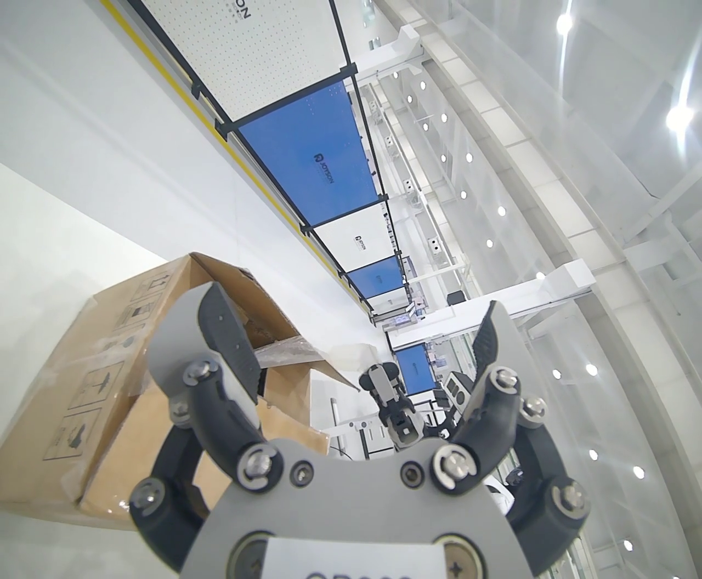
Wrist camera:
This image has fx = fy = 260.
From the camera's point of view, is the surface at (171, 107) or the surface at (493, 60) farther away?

The surface at (493, 60).

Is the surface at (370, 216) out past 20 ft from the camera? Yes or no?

No.

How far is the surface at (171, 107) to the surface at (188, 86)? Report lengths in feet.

1.3 ft.

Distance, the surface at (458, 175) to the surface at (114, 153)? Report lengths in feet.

36.2 ft.

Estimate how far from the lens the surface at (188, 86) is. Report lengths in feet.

5.8 ft.

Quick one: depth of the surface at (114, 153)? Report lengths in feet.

3.5 ft.

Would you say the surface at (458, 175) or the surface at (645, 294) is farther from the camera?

The surface at (458, 175).

